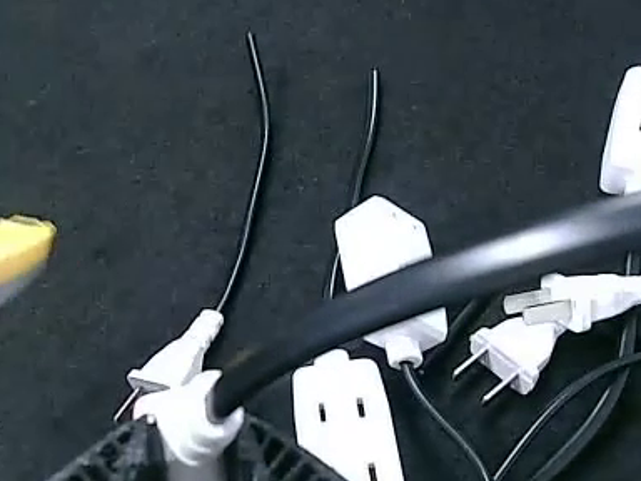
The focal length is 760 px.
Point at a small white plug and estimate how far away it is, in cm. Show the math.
Position in the image: (514, 349)
Edge pixels: (472, 339), (540, 373)
Apparent size = √((540 − 472)² + (373 − 339)²) = 76 px
Physical size ≈ 2.3 cm
Depth = focal length × physical size ÷ apparent size = 760 × 2.3 ÷ 76 = 23.0 cm
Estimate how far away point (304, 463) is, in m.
0.117
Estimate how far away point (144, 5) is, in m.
0.353
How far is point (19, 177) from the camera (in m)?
0.315
